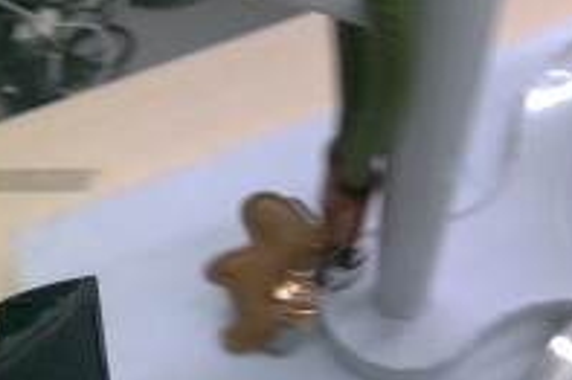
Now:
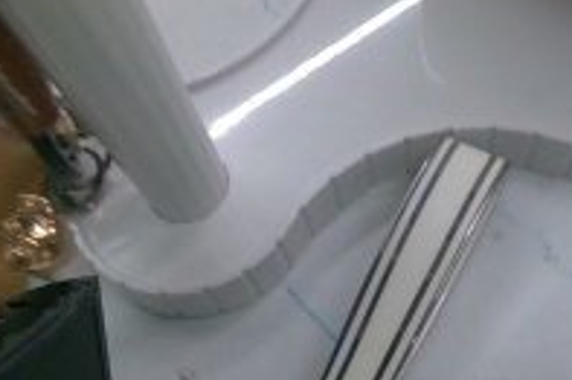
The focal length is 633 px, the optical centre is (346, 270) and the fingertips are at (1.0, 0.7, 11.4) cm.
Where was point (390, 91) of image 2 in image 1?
[548, 265]
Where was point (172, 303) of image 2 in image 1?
[380, 373]
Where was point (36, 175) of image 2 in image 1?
[307, 260]
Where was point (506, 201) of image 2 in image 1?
out of view
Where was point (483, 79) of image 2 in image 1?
out of view
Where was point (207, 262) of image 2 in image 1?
[408, 350]
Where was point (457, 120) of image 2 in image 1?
out of view
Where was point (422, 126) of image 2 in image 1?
[570, 293]
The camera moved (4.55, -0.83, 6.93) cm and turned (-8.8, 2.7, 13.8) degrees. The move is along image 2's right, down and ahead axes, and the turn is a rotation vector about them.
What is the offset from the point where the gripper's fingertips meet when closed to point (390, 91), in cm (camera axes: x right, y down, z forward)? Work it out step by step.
Same point in image 1: (548, 265)
Lens distortion: small
With the camera's turn undone = (548, 265) rotated by (8.8, -2.7, -13.8) degrees = (501, 123)
Shift in x = 501 − 390 = 111 px
Pixels from centre = 501 − 346 = 155 px
Depth = (focal length × move right − pixels from centre × move ahead) / shift = (633 × 4.55 − 155 × 6.93) / 111 = (2880.15 − 1074.15) / 111 = 1806 / 111 = 16.3 cm
Right of the camera = (x − centre x) × depth / focal length = (390 − 346) × 16.3 / 633 = 1.1 cm
Down from the camera = (y − centre y) × depth / focal length = (91 − 270) × 16.3 / 633 = -4.6 cm
Offset = (right, down, depth) − fingertips = (1.1, -4.6, 16.3) − (1.0, 0.7, 11.4) = (0.1, -5.3, 4.9) cm
Is that point where the fingertips would close? no
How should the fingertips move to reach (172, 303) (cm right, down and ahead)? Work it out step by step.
Same point in image 1: (380, 373)
Lens distortion: small
With the camera's turn undone = (380, 373) rotated by (8.8, -2.7, -13.8) degrees = (362, 268)
Shift in x = 362 − 172 = 190 px
Pixels from centre = 362 − 346 = 16 px
Depth = (focal length × move right − pixels from centre × move ahead) / shift = (633 × 4.55 − 16 × 6.93) / 190 = (2880.15 − 110.88) / 190 = 2769.27 / 190 = 14.6 cm
Right of the camera = (x − centre x) × depth / focal length = (172 − 346) × 14.6 / 633 = -4.0 cm
Down from the camera = (y − centre y) × depth / focal length = (303 − 270) × 14.6 / 633 = 0.8 cm
Offset = (right, down, depth) − fingertips = (-4.0, 0.8, 14.6) − (1.0, 0.7, 11.4) = (-5.0, 0.1, 3.2) cm
Is that point where the fingertips would close? no
